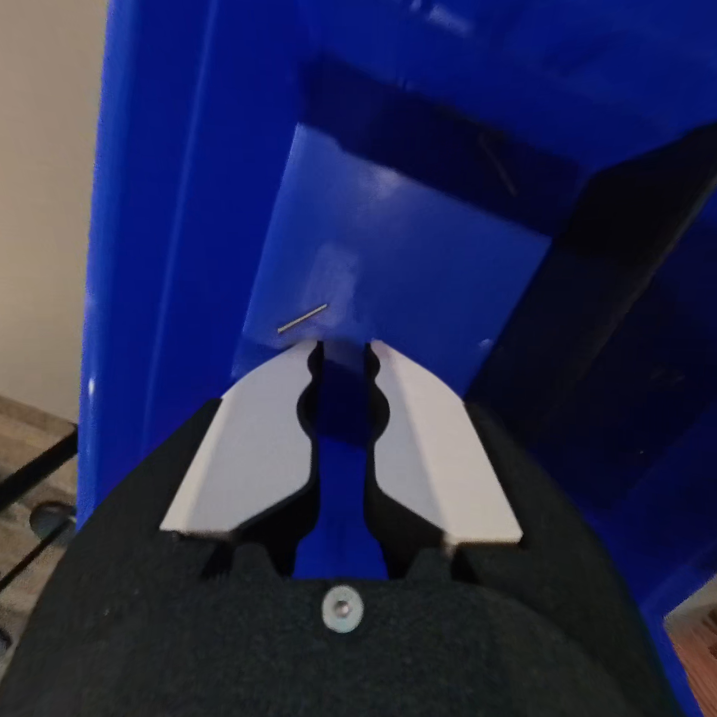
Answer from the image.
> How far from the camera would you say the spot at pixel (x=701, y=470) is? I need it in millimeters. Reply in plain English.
The camera sees the spot at pixel (x=701, y=470) at a depth of 193 mm.
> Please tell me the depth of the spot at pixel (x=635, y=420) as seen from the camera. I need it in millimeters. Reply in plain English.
From the lens, the spot at pixel (x=635, y=420) is about 206 mm away.
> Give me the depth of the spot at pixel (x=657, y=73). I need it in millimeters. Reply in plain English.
The spot at pixel (x=657, y=73) lies at roughly 97 mm from the camera.
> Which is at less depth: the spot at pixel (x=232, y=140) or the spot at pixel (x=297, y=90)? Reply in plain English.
The spot at pixel (x=232, y=140) and the spot at pixel (x=297, y=90) differ in depth, and the closer of them is the spot at pixel (x=232, y=140).
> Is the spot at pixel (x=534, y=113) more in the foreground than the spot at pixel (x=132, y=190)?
No
